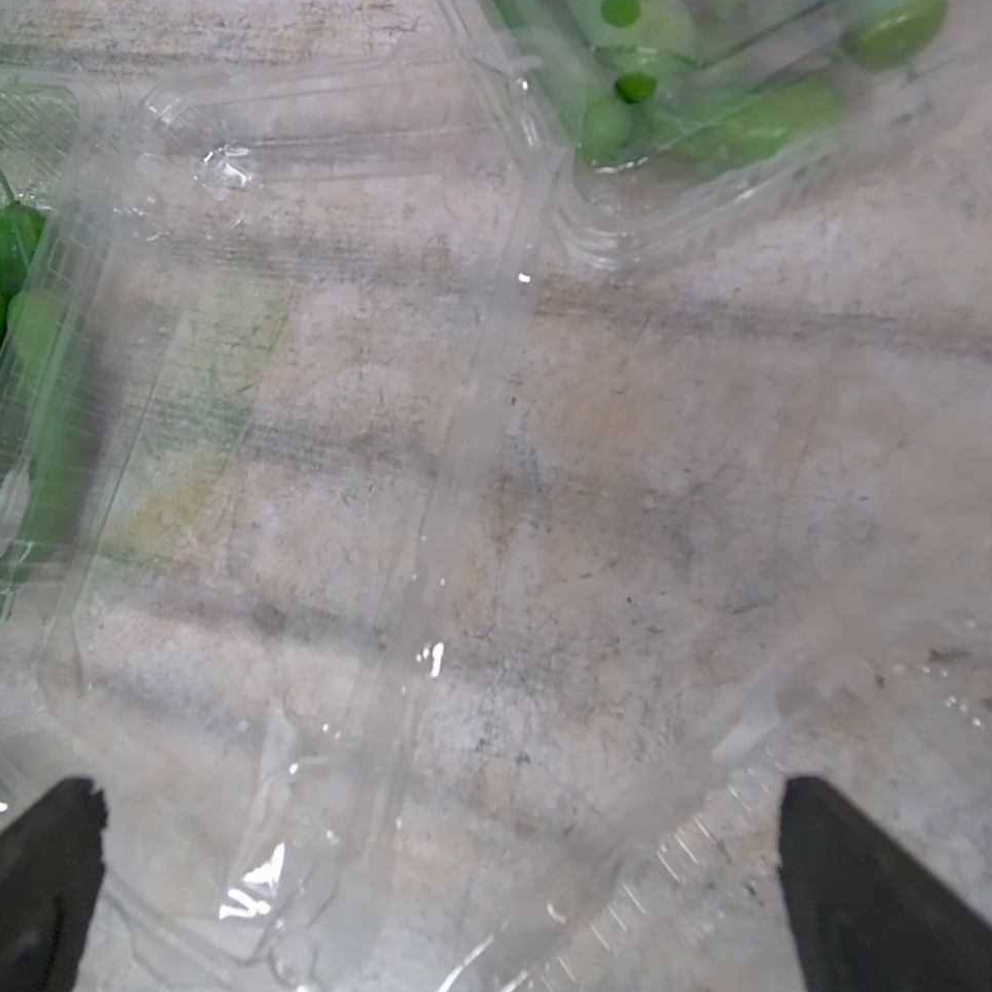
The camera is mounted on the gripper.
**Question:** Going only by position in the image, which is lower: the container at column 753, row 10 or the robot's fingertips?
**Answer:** the robot's fingertips

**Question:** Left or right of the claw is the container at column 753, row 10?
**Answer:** right

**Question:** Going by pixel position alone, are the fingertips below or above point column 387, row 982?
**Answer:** above

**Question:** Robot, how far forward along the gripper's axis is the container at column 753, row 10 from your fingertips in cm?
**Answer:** about 13.5 cm

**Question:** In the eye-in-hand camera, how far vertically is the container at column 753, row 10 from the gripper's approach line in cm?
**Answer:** up 9.9 cm

